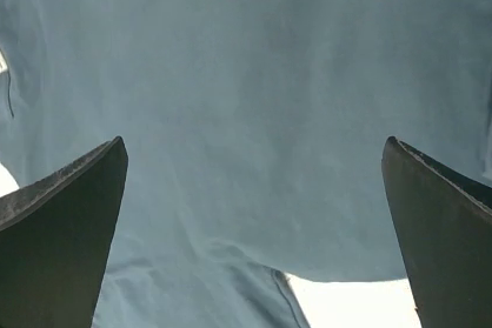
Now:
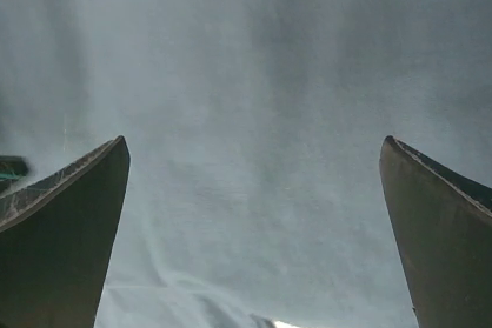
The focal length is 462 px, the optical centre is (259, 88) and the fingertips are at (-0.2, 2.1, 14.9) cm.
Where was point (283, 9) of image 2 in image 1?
[290, 22]
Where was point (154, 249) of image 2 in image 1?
[191, 225]
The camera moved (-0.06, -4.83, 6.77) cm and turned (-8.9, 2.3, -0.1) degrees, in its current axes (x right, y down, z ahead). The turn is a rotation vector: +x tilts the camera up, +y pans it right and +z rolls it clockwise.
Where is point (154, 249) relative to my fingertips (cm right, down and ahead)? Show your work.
In image 1: (191, 225)
Lens distortion: small
Without the rotation = (191, 225) rotated by (8.9, -2.3, 0.1) degrees = (174, 150)
Disparity in y = 150 - 249 = -99 px
Pixels from centre = 150 - 88 = 62 px
Depth = (focal length × move down - pixels from centre × move ahead) / disparity = (462 × (-4.83) - 62 × 6.77) / (-99) = (-2231.46 - 419.74) / (-99) = -2651.2 / (-99) = 26.8 cm
Right of the camera ≈ -6.1 cm
Down from the camera ≈ 9.5 cm
Offset = (right, down, depth) - fingertips = (-6.1, 9.5, 26.8) - (-0.2, 2.1, 14.9) = (-5.9, 7.4, 11.9) cm
If I closed now, would that point be between the fingertips? no
